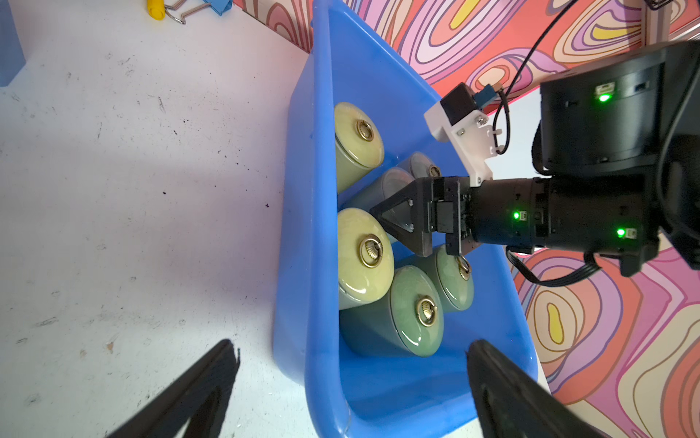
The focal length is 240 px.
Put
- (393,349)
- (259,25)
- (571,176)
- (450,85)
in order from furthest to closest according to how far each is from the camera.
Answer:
(450,85), (259,25), (393,349), (571,176)

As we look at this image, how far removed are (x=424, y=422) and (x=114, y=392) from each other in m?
0.196

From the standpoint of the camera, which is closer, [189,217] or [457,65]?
[189,217]

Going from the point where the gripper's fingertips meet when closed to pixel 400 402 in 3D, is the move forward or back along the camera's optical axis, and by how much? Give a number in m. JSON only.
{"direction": "forward", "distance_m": 0.067}

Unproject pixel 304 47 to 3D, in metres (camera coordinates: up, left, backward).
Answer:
(0.293, 0.087, -0.457)

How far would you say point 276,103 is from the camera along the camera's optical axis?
338mm

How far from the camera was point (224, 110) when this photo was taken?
0.280 m

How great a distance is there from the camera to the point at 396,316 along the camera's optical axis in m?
0.220

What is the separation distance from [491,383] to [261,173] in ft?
0.883

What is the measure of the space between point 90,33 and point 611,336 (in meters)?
1.009

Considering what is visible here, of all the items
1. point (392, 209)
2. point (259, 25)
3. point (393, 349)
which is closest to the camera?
point (393, 349)

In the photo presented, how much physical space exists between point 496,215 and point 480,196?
0.022 m

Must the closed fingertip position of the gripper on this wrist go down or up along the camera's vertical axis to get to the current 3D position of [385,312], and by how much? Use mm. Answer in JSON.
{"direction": "down", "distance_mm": 33}

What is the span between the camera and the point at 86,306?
16.1 cm

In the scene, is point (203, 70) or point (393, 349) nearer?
point (393, 349)

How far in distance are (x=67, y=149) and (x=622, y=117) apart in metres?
0.371

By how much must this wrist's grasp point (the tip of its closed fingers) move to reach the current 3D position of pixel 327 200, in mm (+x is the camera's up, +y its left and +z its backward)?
(60, 16, -72)

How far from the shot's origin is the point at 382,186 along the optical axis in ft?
0.970

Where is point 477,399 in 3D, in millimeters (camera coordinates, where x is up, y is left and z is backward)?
(-63, -46, -89)

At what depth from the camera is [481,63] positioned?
1.830ft

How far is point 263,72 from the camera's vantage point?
1.124 ft

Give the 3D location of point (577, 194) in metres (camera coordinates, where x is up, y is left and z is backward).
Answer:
(0.014, -0.164, -0.177)

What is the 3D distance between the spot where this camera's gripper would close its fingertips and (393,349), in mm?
156

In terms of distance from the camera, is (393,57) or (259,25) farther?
(259,25)

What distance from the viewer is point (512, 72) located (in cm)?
59.3

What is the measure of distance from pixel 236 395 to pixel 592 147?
0.301m

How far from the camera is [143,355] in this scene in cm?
17.0
